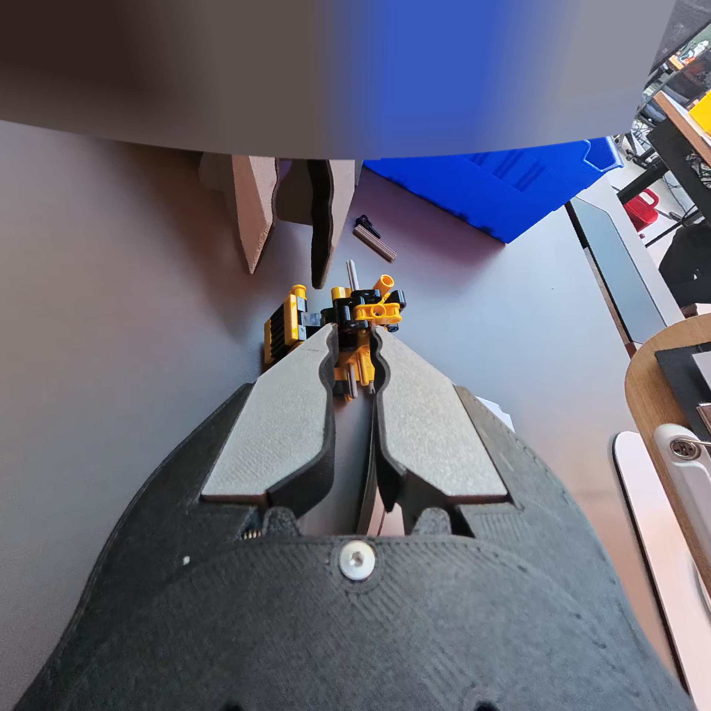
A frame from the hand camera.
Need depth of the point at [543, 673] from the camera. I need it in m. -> ~0.039 m
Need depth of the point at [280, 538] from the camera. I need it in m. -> ~0.052 m
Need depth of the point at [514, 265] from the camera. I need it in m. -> ~0.309 m
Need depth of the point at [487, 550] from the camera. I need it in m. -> ~0.051 m
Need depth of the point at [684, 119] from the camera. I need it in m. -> ~1.369 m
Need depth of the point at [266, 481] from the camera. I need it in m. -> ~0.066 m
